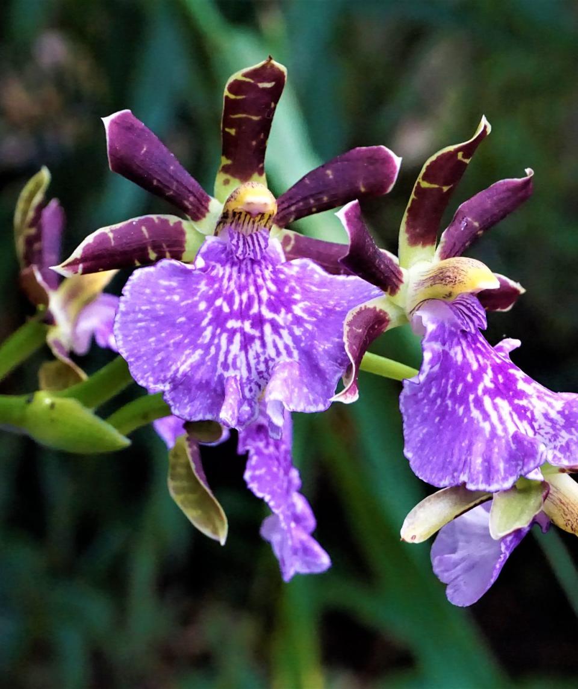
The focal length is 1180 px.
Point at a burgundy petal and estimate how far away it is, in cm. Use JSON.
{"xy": [434, 197], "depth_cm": 24.9}
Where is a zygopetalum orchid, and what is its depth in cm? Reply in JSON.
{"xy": [236, 302], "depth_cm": 23.6}
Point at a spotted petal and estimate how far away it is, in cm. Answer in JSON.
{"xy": [236, 333], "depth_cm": 23.0}
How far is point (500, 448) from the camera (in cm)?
22.5
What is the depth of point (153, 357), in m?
0.22
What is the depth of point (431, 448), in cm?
22.4
